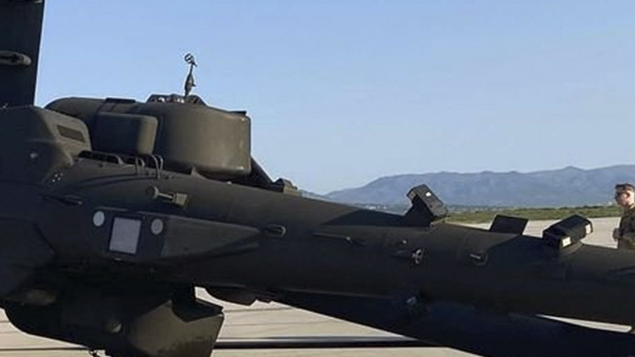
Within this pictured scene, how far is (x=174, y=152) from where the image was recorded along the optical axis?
33.6 feet

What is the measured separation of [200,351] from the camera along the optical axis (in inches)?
398

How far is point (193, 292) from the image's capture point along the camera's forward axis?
10.4 metres

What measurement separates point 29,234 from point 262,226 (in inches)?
97.8

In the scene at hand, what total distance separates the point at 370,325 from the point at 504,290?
81.8 inches

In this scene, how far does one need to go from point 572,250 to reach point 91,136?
5.27 m

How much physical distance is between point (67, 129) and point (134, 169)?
1.04 meters

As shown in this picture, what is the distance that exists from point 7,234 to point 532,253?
5213mm

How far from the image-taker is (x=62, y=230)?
945 centimetres

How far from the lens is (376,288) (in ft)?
29.4

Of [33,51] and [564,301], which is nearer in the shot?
[564,301]

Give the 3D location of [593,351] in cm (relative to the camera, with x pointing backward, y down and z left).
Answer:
(-1006, 177, -279)

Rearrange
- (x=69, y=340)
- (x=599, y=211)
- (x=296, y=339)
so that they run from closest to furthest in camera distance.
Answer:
(x=69, y=340) → (x=296, y=339) → (x=599, y=211)

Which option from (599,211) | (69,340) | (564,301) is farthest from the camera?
(599,211)

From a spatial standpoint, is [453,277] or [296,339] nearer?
[453,277]

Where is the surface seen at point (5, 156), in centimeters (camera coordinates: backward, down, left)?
(-984, -23, 333)

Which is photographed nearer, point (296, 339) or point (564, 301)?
point (564, 301)

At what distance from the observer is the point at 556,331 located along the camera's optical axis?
9.97 m

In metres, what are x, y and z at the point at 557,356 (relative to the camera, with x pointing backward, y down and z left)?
(-9.97, 1.81, -2.42)

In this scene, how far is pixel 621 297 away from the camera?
8508mm

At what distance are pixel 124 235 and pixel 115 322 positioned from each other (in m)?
1.21

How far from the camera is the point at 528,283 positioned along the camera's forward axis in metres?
8.60

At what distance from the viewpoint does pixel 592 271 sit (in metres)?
8.56
